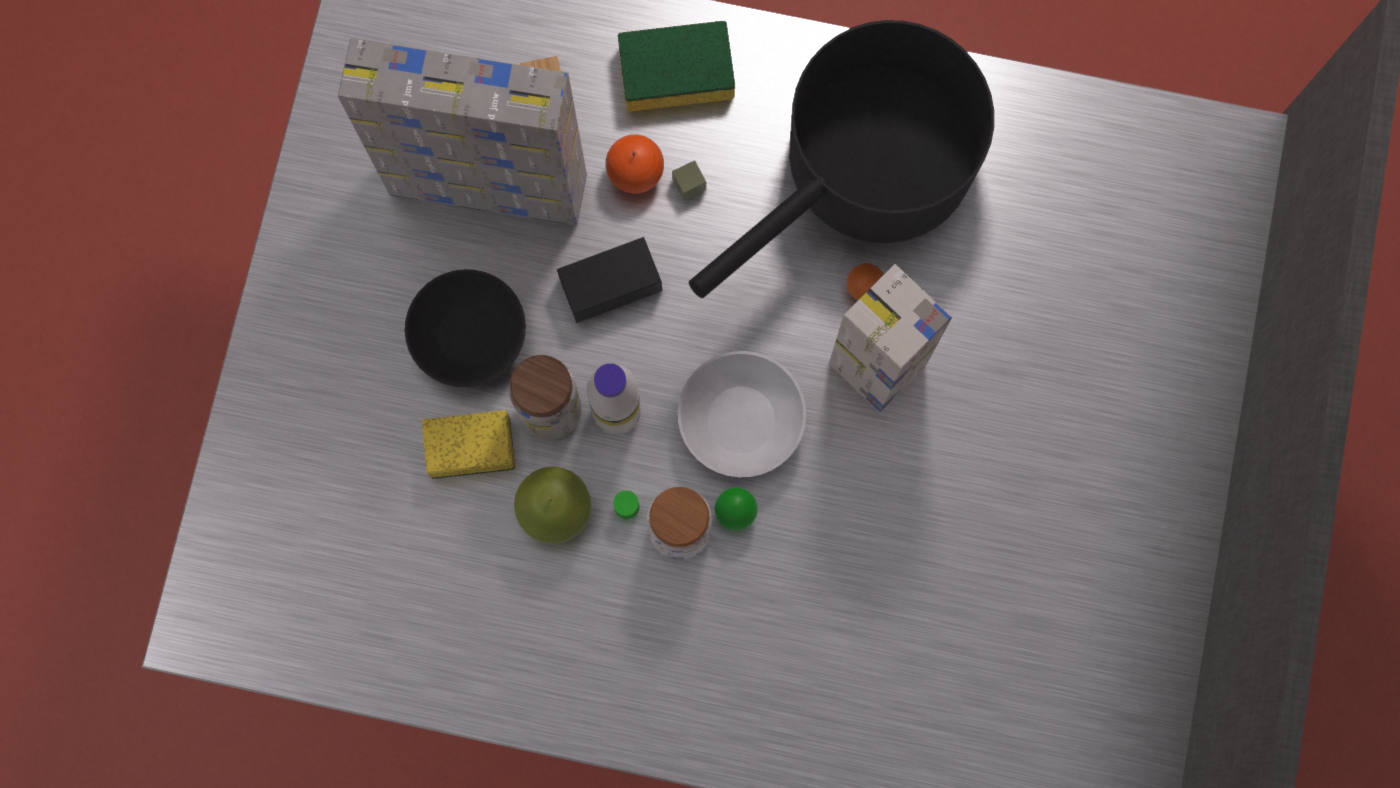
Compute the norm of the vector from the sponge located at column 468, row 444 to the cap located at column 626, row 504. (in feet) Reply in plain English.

A straight line from the sponge located at column 468, row 444 to the cap located at column 626, row 504 would be 0.6 feet long.

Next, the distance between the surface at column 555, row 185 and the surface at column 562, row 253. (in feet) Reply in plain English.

The straight-line distance between the surface at column 555, row 185 and the surface at column 562, row 253 is 0.4 feet.

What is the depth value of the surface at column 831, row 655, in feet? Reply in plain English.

The distance from the camera to the surface at column 831, row 655 comes out to 6.2 feet.

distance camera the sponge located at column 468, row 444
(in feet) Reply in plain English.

The sponge located at column 468, row 444 appears at a camera distance of 6.2 feet.

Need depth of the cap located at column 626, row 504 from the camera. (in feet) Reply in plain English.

The cap located at column 626, row 504 lies at roughly 6.2 feet from the camera.

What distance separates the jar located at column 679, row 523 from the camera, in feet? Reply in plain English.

The jar located at column 679, row 523 sits 6.0 feet from the camera.

